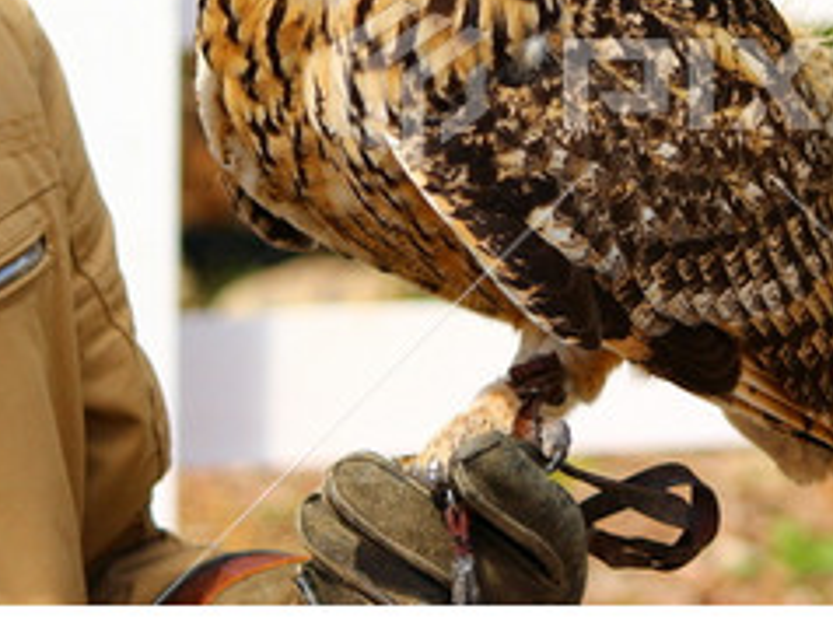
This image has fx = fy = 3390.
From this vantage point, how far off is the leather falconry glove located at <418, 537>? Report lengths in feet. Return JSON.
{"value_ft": 5.9}
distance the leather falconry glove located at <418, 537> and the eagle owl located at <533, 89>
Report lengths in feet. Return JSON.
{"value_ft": 0.8}
